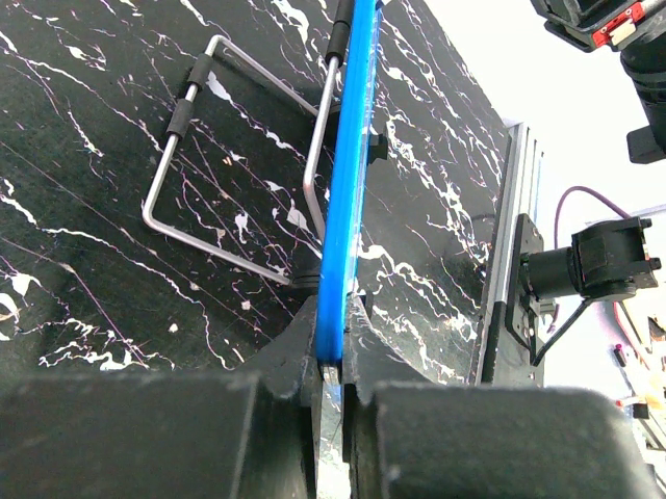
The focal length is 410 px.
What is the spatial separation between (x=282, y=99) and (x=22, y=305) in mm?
229

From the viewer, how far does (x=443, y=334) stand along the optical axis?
15.96 inches

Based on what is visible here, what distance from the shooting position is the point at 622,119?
0.670m

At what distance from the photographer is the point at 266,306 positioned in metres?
0.273

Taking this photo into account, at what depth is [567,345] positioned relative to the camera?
61.9cm

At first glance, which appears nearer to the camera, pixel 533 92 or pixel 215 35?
pixel 215 35

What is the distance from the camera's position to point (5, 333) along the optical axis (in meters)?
0.178

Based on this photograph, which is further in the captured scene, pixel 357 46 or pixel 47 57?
pixel 47 57

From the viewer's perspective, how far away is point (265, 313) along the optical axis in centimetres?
27.1

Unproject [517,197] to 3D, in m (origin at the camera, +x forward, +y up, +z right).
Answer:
(0.611, 0.085, 0.277)

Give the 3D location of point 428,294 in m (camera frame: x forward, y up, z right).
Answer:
(0.402, -0.041, 0.093)

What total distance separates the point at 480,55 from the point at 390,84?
0.281m

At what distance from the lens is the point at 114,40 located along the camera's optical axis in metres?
0.242

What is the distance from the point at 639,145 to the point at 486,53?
44.9 cm

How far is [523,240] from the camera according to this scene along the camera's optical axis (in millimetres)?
561

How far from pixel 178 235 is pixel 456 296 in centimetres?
30.4

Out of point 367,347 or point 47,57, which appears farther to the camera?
point 47,57
